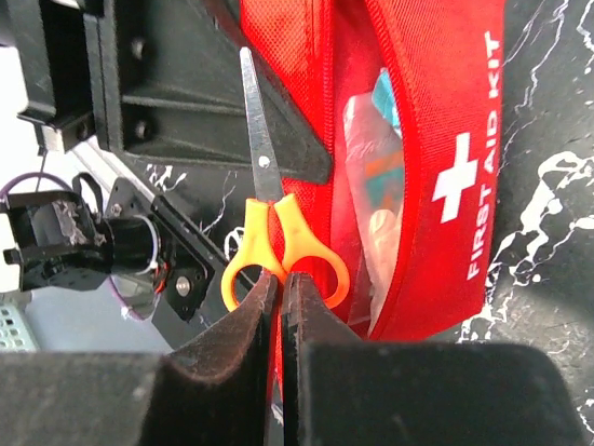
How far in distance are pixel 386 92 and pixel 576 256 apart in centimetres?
15.7

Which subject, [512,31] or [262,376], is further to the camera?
[512,31]

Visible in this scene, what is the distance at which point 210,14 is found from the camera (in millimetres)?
132

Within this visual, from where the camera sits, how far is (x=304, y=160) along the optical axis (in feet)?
0.54

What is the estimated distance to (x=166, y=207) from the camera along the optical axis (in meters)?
0.47

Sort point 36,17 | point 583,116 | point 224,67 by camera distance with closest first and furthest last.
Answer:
point 36,17 → point 224,67 → point 583,116

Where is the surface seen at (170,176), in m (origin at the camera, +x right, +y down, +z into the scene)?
(-0.138, -0.050, 0.465)

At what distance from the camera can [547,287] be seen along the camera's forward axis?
0.24 metres

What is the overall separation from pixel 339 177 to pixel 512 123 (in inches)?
5.76

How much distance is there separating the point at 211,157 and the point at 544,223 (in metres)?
0.20

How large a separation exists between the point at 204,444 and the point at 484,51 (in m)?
0.18

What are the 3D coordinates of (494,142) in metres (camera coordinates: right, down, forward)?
(0.084, -0.034, 0.179)

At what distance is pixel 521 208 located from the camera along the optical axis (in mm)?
253

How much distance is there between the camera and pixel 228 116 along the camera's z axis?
0.16m

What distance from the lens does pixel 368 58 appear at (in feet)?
0.54

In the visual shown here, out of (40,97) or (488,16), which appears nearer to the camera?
(40,97)

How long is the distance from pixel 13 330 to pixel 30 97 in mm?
677

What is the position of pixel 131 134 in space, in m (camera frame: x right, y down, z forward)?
(-0.061, -0.033, 0.158)

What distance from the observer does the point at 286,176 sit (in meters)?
0.17

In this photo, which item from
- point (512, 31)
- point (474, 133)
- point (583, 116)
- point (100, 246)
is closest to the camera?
point (474, 133)

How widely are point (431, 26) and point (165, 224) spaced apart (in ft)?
1.21

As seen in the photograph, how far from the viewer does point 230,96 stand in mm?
153

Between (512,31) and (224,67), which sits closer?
(224,67)
